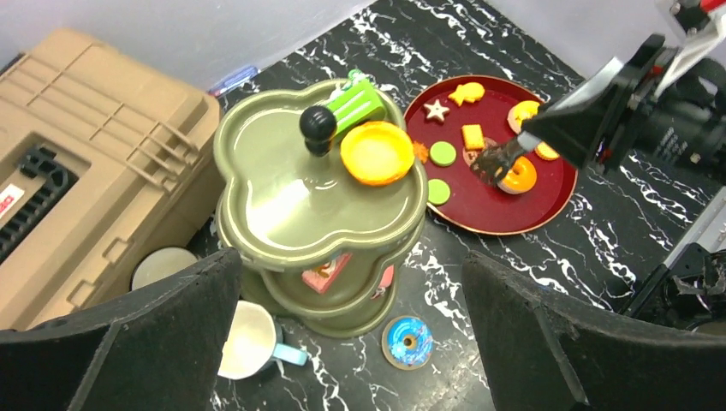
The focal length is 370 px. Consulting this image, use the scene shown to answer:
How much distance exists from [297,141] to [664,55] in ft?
1.011

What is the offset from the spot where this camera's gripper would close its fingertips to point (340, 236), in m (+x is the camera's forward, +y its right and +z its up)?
(0.163, -0.011, -0.006)

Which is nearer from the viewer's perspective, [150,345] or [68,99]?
[150,345]

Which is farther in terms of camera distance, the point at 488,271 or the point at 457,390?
the point at 457,390

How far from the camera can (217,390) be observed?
0.491 metres

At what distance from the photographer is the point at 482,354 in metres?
0.125

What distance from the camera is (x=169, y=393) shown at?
0.092 m

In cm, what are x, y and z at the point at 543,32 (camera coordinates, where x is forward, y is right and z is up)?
(74.4, 38.0, 35.8)

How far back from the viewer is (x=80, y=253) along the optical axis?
349mm

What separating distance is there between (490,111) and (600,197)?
0.237m

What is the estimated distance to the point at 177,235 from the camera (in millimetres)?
503

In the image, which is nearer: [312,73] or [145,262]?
[145,262]

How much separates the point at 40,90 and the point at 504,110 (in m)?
0.674

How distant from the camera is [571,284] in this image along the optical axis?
565 millimetres

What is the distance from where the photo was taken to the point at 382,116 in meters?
0.353

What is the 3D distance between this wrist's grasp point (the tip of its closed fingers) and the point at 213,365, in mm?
63

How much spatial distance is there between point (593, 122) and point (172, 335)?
0.352m

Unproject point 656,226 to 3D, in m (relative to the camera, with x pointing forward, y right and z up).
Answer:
(0.607, 0.499, -0.029)

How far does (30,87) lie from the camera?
39.4 cm

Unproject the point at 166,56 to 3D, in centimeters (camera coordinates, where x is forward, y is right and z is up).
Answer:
(56.9, -29.4, 23.6)

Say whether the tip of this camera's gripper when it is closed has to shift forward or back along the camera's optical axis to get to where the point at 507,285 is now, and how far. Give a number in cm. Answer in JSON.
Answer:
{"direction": "back", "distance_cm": 4.5}

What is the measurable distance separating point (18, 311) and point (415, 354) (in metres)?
0.424

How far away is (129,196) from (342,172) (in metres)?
0.223

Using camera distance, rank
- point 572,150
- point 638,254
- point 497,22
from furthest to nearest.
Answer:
point 497,22, point 638,254, point 572,150

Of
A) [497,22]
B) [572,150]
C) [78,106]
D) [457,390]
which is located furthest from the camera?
[497,22]

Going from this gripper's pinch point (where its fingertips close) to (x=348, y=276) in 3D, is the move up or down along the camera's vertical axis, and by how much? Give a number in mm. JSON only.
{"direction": "down", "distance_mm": 59}

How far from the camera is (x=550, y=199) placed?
0.612m
